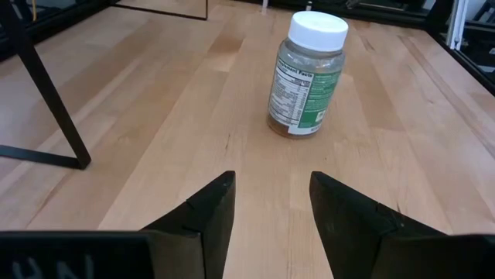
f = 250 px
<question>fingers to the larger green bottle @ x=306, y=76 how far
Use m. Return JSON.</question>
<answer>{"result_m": 0.140}</answer>
